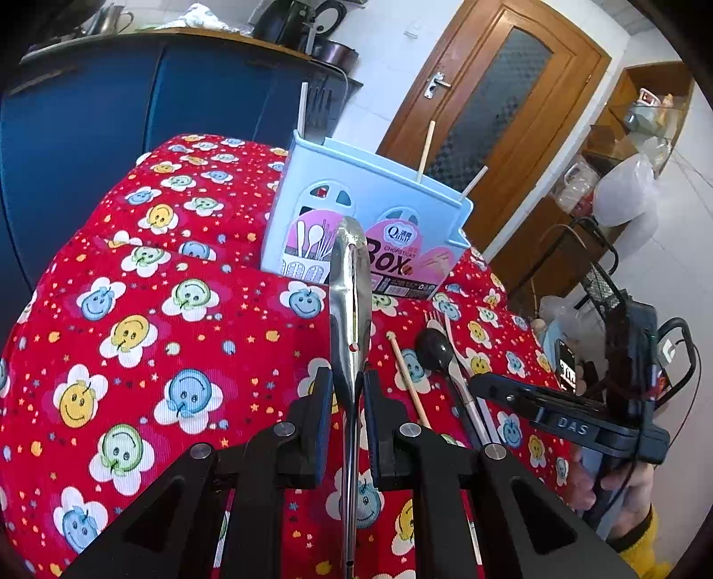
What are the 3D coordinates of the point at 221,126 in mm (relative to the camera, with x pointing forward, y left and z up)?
(639, 392, 541)

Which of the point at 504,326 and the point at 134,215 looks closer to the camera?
the point at 134,215

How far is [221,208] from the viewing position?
248 mm

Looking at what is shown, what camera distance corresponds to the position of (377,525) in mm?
117

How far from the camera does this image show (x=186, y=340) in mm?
149

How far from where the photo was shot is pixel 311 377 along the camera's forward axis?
0.17 meters

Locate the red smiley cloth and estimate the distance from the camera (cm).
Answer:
(133,338), 13.1 cm

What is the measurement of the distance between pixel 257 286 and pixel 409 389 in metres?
0.14

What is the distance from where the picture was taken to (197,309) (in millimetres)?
166

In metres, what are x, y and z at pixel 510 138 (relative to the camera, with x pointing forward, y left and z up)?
(1.110, -0.870, 0.909)

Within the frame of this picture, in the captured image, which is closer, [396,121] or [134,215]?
[134,215]

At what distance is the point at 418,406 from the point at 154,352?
0.585 ft

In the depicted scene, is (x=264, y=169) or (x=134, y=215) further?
(x=264, y=169)

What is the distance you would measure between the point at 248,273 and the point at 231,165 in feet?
0.71

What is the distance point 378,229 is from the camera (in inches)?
8.27

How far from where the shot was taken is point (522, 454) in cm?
18.8

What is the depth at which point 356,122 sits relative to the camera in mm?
1349

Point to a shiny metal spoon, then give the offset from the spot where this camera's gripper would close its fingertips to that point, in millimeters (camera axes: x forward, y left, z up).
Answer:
[351,303], offset (-5, -1, 35)

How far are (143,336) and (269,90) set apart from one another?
949mm
